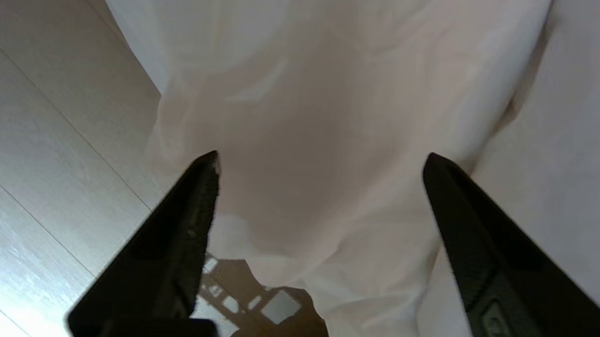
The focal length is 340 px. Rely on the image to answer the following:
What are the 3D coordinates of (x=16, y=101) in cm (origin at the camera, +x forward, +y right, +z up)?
(71.1, -61.0, 14.5)

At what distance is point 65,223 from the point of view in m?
0.760

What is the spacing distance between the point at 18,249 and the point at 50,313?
0.568ft

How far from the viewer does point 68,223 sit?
762 mm

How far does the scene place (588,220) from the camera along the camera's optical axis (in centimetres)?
17.0

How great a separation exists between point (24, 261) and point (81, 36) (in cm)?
53.0

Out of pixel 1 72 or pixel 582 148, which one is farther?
pixel 1 72

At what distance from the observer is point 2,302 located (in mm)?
764

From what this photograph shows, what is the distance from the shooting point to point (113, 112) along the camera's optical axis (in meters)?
0.734

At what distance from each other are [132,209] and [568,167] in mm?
813

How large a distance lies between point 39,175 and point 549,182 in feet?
2.990

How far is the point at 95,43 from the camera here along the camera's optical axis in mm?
698

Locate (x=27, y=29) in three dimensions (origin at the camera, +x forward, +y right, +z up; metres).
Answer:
(0.685, -0.562, 0.287)

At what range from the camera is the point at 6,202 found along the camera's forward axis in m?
0.737

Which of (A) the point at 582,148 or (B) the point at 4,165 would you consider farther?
(B) the point at 4,165

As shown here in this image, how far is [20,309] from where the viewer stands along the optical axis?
2.533 feet

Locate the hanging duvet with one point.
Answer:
(323, 90)
